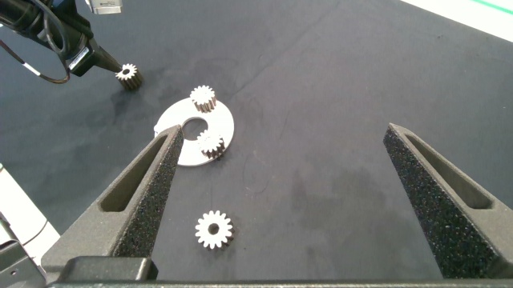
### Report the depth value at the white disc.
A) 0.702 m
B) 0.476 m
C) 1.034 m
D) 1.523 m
B) 0.476 m

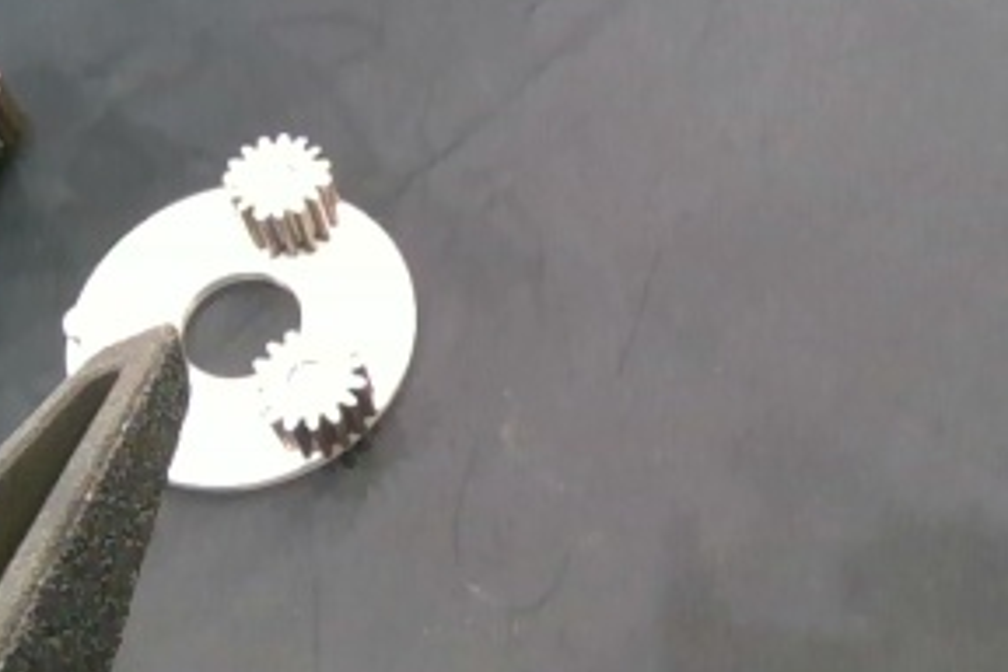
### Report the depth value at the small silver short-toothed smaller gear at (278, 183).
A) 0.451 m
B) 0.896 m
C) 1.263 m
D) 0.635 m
A) 0.451 m

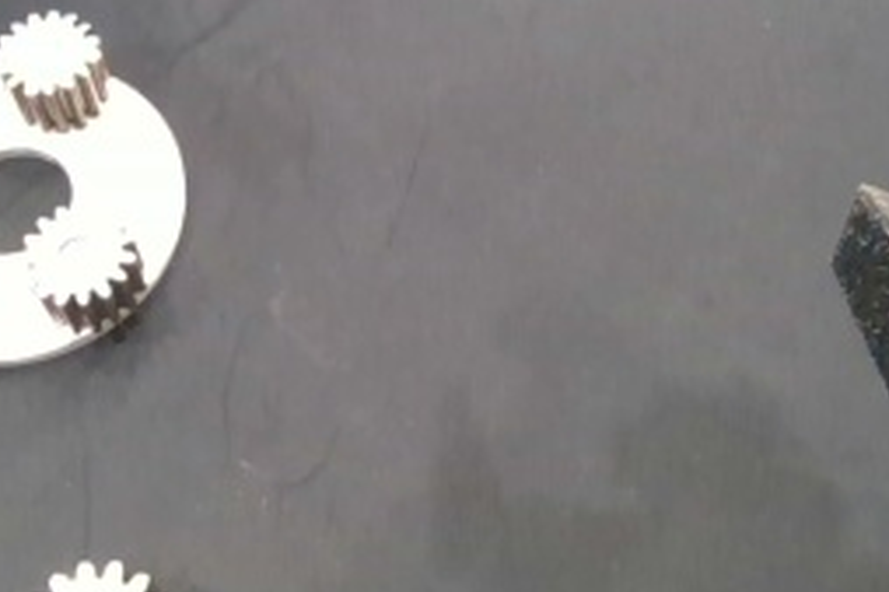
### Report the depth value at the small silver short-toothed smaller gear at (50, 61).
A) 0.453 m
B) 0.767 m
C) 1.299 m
A) 0.453 m

